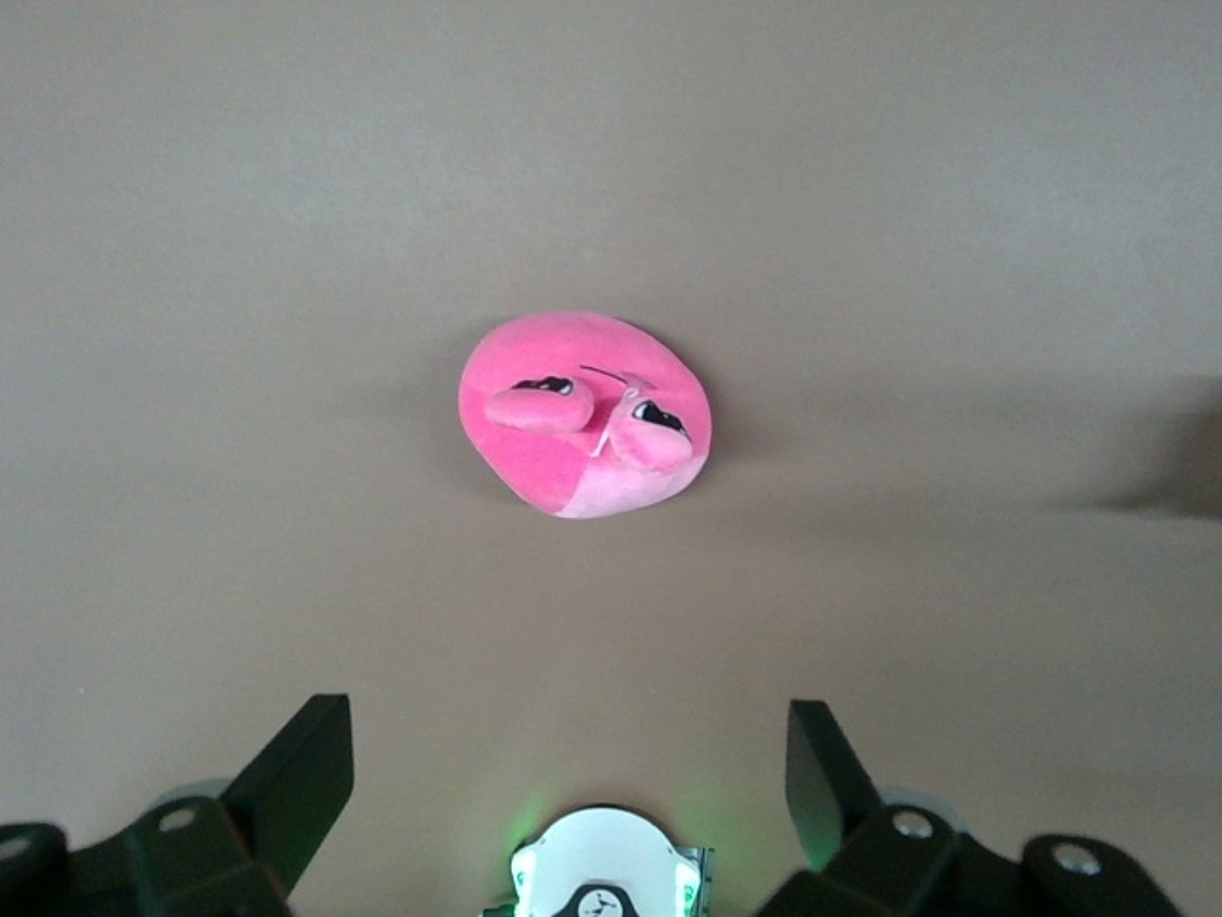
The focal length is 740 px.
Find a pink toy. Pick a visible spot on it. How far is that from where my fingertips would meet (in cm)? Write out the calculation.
Where the fingertips would meet: pixel (570, 746), depth ≈ 16.4 cm
Pink toy: pixel (579, 409), depth ≈ 43.6 cm
Ahead = object depth − fingertip depth = 43.6 − 16.4 = 27.2 cm
Right of the fingertips ≈ -1.1 cm
Down from the fingertips ≈ -9.6 cm
Total distance = √(ahead² + right² + down²) = √(27.2² + (-1.1)² + (-9.6)²) = 28.9 cm
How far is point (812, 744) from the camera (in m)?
0.131
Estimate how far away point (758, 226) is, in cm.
57.7
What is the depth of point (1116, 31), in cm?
52.8
